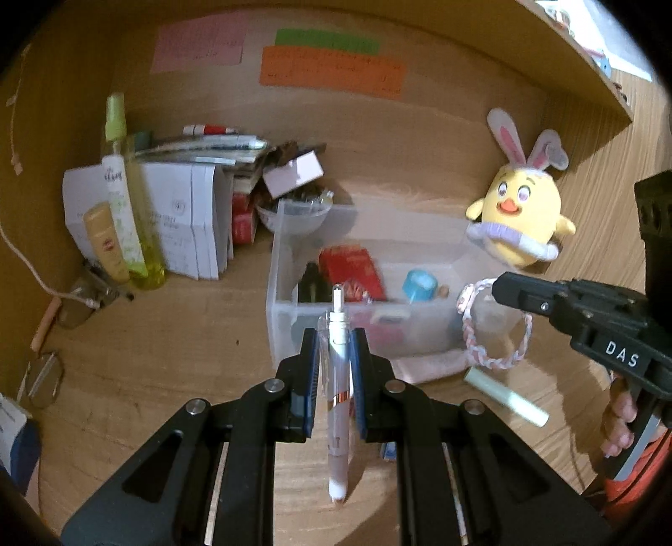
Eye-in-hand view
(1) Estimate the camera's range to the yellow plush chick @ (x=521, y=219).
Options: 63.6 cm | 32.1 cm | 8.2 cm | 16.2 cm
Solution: 32.1 cm
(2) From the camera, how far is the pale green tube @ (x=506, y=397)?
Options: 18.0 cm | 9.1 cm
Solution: 18.0 cm
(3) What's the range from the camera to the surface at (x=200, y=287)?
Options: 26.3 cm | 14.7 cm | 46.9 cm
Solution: 26.3 cm
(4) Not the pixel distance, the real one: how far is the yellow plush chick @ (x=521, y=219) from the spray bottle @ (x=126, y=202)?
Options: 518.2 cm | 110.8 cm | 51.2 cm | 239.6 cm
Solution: 51.2 cm
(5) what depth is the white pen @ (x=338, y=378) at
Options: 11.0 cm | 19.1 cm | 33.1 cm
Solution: 11.0 cm
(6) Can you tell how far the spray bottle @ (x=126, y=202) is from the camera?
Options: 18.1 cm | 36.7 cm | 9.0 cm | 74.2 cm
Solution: 18.1 cm
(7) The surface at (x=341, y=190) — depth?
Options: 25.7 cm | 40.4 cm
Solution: 40.4 cm
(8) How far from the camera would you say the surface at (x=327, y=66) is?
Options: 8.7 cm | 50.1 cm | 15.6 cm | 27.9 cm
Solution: 27.9 cm
